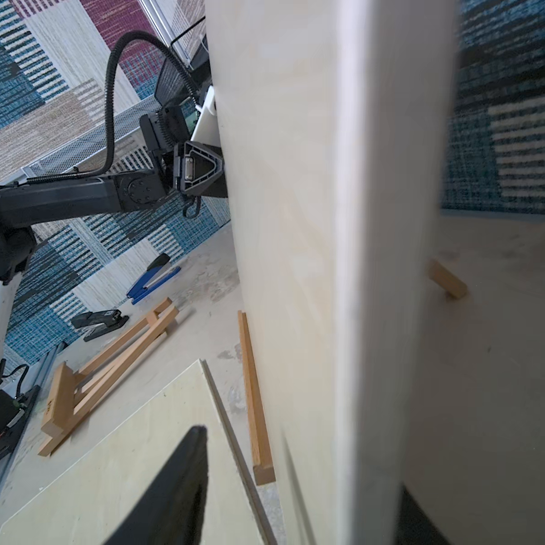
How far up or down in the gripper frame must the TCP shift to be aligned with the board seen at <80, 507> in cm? About 28.2 cm down.
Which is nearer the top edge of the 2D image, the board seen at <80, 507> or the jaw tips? The jaw tips are nearer the top of the 2D image than the board seen at <80, 507>.
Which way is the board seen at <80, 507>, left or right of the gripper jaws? That's left.
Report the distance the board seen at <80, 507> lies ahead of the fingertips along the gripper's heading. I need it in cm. Approx. 12.9 cm.
